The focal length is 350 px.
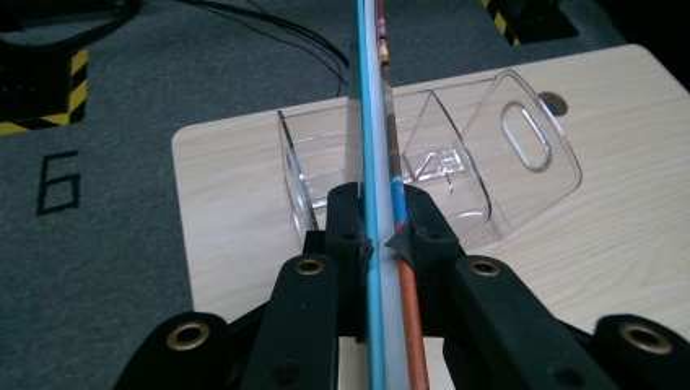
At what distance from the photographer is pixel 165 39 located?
1.366 m

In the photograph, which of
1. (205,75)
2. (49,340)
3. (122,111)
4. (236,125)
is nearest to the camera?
(236,125)

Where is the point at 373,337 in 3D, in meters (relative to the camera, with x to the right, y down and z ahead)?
(0.006, 0.029, 0.072)

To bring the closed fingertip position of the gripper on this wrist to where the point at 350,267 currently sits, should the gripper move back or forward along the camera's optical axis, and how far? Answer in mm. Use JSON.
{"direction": "back", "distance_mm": 33}

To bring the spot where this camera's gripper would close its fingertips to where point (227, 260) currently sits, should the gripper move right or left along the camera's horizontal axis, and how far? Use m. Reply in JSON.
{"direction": "left", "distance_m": 0.139}

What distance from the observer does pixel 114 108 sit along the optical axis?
1.202m

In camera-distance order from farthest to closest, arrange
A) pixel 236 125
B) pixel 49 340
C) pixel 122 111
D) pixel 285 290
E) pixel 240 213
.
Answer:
pixel 122 111, pixel 49 340, pixel 236 125, pixel 240 213, pixel 285 290

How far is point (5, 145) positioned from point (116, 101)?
0.338m

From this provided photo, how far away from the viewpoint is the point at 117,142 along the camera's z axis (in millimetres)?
1144

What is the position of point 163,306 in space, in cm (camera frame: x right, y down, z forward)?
(-48.1, 29.4, 93.0)

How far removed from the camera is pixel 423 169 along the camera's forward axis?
0.461 metres

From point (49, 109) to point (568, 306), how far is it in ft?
4.916

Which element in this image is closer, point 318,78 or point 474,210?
point 474,210

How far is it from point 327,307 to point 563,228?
0.476 meters

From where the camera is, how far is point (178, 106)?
123.3 centimetres

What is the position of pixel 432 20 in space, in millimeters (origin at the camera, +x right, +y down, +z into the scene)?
(395, -798, 1599)

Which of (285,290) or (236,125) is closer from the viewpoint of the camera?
(285,290)

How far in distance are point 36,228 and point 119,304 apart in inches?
13.76

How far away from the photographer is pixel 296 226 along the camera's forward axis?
411 millimetres

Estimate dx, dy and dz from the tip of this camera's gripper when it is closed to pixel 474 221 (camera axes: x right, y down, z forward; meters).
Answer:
(0.150, 0.025, 0.321)

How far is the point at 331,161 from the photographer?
0.449 m

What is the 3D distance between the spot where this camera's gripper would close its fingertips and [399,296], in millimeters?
39

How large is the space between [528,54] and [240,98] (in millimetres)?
1252

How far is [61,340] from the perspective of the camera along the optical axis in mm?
875

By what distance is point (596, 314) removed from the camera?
40.0 cm

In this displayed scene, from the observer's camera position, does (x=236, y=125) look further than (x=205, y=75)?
No

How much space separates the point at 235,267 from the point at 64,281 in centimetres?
85.3
